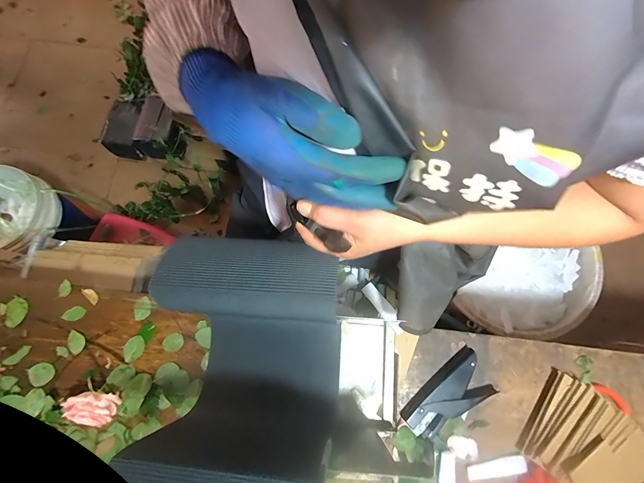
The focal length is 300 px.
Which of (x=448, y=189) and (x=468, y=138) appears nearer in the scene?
(x=468, y=138)

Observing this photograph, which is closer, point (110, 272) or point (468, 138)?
point (468, 138)

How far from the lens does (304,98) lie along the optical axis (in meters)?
0.212

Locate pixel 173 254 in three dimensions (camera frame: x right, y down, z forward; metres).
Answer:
(-0.182, 0.016, 0.374)

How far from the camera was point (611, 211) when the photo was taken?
0.296 metres

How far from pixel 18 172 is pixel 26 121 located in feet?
2.031

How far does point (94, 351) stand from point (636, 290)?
2048mm

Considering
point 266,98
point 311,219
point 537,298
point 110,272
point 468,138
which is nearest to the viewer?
point 468,138

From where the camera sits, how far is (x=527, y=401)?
496 mm

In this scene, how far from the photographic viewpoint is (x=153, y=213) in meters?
1.349

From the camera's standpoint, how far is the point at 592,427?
44.7 cm

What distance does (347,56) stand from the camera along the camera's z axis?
189 mm

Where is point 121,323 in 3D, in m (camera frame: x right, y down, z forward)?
(-0.332, 0.135, 0.505)

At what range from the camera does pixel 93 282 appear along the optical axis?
1.928 feet

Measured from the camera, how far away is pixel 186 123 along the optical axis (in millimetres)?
1124

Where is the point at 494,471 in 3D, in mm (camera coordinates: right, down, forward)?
(260, 347, 459)

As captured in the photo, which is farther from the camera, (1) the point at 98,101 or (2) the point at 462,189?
(1) the point at 98,101

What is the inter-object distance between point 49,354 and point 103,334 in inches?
3.29

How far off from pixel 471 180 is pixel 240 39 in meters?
0.247

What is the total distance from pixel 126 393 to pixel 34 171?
56.71 inches

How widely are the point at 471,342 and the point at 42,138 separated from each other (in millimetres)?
1911

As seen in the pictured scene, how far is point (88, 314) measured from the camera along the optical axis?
50.5cm

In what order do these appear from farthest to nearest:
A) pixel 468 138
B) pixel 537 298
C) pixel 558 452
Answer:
pixel 537 298
pixel 558 452
pixel 468 138
